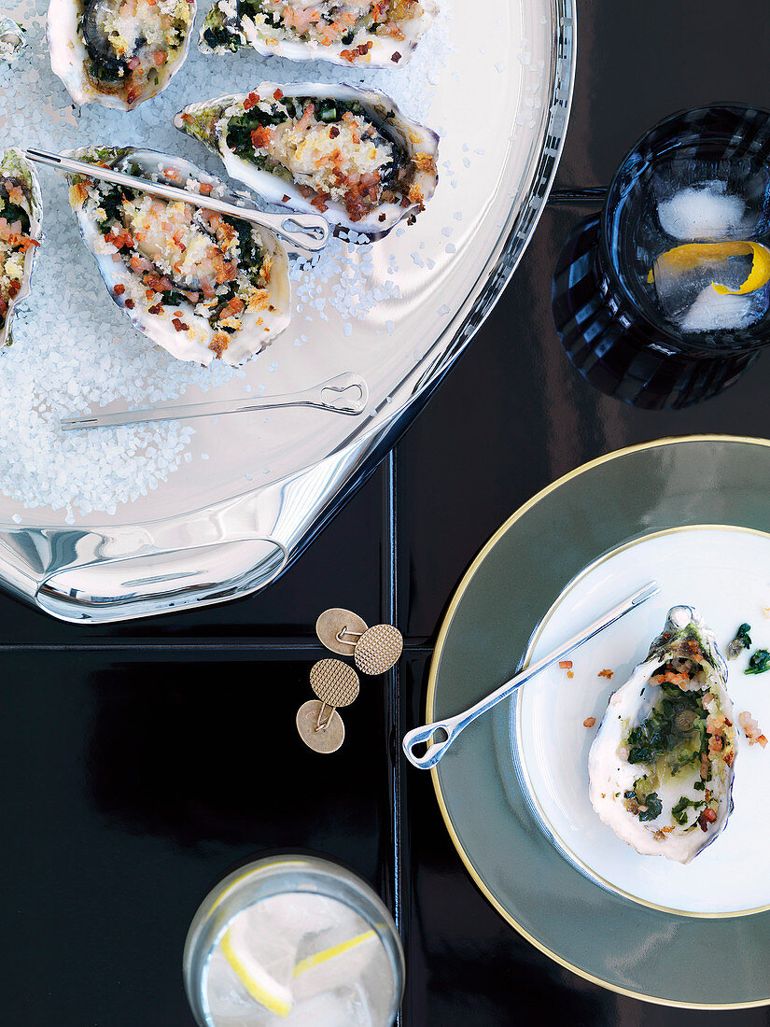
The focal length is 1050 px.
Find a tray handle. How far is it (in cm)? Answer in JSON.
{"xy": [161, 581], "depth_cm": 39.4}
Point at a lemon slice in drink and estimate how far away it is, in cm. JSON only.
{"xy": [260, 964], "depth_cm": 35.5}
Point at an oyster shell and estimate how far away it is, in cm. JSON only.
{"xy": [321, 150], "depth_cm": 37.0}
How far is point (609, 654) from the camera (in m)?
0.379
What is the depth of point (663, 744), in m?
0.389
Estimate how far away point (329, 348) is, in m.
0.388
